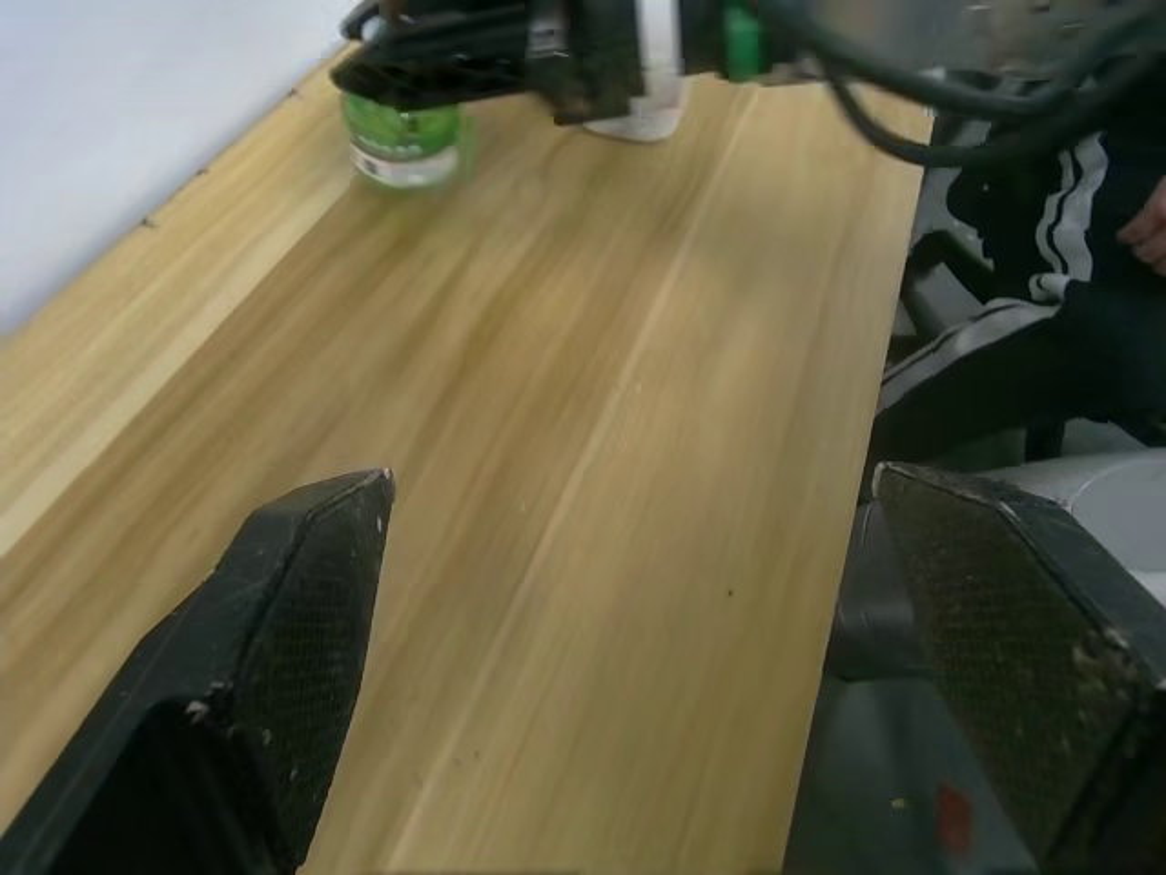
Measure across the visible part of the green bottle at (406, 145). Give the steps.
True span ≈ 4.1 cm
Endpoints: (353, 139), (457, 151)
Apparent span = sqrt((457 - 353)^2 + (151 - 139)^2) = 105 px
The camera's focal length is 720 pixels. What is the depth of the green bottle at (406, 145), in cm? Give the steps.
Distance = focal length * true span / apparent span = 720 * 4.1 / 105 = 28.1 cm
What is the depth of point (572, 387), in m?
0.283
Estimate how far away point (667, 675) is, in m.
0.235
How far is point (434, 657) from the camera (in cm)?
22.6
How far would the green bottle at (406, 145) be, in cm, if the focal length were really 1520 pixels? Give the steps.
Distance = focal length * true span / apparent span = 1520 * 4.1 / 105 = 59.4 cm
